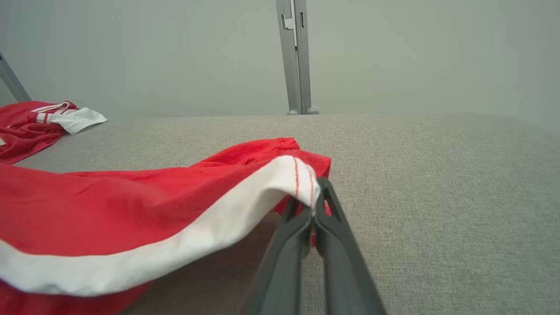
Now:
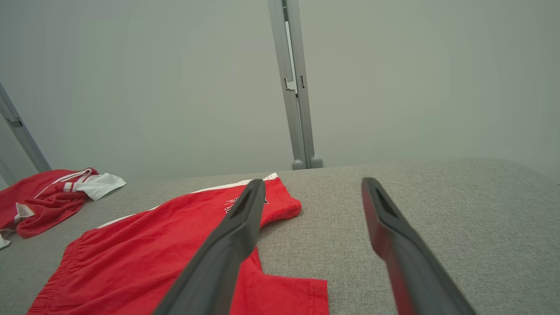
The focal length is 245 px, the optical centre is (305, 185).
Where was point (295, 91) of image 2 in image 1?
[294, 33]
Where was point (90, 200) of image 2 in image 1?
[67, 134]
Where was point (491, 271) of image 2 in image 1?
[483, 221]
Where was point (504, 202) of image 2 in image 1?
[506, 156]
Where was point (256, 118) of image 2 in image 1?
[251, 60]
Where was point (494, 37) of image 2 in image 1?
out of view
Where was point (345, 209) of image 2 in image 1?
[333, 153]
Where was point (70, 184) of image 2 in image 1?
[44, 115]
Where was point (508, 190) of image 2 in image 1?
[513, 144]
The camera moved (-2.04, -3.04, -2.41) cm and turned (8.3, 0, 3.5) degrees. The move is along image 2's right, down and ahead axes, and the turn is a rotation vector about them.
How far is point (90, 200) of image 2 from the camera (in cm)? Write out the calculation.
Match in image 1: (67, 134)
Lens distortion: too large to triangulate
Depth ≈ 43.7 cm
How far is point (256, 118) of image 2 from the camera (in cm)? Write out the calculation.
Match in image 1: (251, 60)
Lens distortion: small
With the camera's turn undone = (251, 60) rotated by (-8.3, 0, -3.5) degrees = (248, 105)
Disparity in y = 105 − 118 = -13 px
Pixels from centre = 105 − 185 = -80 px
Depth = (focal length × move down − pixels from centre × move ahead) / disparity = (245 × (-3.04) − (-80) × (-2.41)) / (-13) = (-744.8 − 192.8) / (-13) = -937.6 / (-13) = 72.1 cm
